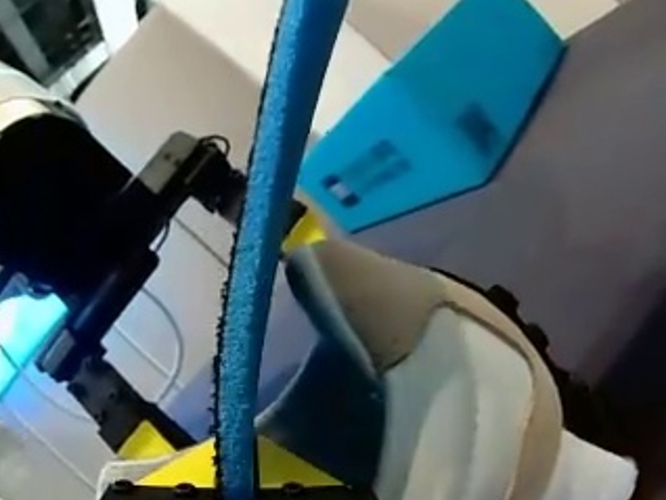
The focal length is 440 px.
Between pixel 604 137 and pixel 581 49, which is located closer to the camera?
pixel 604 137

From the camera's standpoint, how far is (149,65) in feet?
5.481

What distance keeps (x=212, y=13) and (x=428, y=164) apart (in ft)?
5.386

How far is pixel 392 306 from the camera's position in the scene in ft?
0.384

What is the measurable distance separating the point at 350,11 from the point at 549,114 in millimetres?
1984

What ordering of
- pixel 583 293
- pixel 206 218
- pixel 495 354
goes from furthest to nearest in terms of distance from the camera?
1. pixel 206 218
2. pixel 583 293
3. pixel 495 354

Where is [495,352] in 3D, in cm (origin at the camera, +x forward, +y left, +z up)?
(11.2, -4.5, -2.6)

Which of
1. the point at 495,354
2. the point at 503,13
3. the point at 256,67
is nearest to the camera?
the point at 495,354

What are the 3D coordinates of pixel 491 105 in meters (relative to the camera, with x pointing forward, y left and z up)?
(0.422, -0.169, 0.149)

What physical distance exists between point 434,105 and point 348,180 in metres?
0.215

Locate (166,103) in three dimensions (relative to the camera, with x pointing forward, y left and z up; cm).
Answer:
(172.3, 68.7, 64.3)

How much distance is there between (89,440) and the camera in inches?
62.28

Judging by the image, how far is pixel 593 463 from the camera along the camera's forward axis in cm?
11.8

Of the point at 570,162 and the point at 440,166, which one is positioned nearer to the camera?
the point at 570,162

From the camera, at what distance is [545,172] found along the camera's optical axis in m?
0.323

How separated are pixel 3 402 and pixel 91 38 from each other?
18.493 feet

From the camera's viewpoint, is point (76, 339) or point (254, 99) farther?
point (254, 99)

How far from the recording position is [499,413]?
0.344ft

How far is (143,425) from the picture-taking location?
15.4cm

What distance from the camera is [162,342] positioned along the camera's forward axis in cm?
185.5

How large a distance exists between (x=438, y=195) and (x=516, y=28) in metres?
0.243

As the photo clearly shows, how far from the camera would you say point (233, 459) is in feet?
0.272

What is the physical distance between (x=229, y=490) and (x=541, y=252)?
9.27 inches
